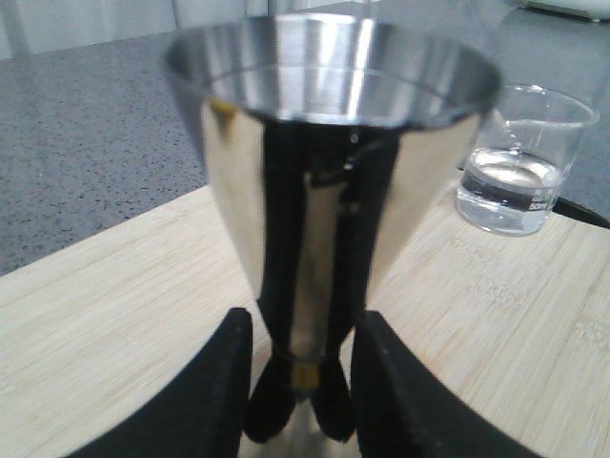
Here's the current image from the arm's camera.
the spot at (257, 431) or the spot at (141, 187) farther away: the spot at (141, 187)
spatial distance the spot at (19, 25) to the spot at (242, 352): 50.9 centimetres
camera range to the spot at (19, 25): 47.1 centimetres
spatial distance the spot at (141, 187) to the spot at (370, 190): 17.1 centimetres
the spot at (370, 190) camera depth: 15.5 centimetres
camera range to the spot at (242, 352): 9.5 centimetres
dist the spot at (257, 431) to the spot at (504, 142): 16.7 centimetres
